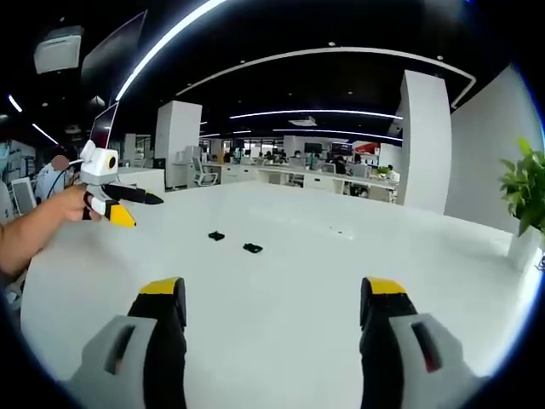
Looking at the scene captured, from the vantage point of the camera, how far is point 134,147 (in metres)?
4.184

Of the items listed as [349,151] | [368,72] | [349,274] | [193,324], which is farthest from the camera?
[349,151]

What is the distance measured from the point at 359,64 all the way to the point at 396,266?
122.61 inches

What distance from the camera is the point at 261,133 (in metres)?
4.743

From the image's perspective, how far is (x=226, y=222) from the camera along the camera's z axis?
408 millimetres

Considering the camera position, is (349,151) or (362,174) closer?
(362,174)

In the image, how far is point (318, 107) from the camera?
4092 millimetres

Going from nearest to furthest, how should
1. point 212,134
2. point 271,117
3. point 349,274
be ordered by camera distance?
point 349,274, point 271,117, point 212,134

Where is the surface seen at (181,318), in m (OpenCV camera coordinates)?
(-0.049, 0.063, 0.074)

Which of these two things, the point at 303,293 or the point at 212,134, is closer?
the point at 303,293

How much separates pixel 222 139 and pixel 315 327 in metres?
5.514

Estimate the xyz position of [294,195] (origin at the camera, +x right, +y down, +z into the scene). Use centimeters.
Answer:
(9.8, -3.1, 78.2)

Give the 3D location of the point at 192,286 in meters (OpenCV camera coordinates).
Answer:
(-0.097, 0.103, 0.187)

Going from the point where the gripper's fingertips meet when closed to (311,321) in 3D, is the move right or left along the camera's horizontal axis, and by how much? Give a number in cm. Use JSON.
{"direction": "right", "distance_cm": 2.9}

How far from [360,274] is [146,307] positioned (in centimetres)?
26.1

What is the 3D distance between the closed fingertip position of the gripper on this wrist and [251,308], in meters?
0.077

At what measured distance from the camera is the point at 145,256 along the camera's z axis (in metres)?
0.226

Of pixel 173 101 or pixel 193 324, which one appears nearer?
pixel 193 324

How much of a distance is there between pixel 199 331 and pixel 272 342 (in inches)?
2.68

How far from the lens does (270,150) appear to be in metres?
4.763

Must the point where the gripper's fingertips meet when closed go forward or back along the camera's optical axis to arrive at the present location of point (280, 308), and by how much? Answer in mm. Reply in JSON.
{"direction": "forward", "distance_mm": 40}

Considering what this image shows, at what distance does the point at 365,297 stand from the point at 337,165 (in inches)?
156.44

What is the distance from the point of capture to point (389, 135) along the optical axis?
429.0 cm

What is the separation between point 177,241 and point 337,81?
3.689 m

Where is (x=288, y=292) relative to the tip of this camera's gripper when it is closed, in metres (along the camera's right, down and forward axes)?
(0.008, 0.052, 0.067)

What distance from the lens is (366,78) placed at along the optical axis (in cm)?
231.2

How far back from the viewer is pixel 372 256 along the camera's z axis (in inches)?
11.00
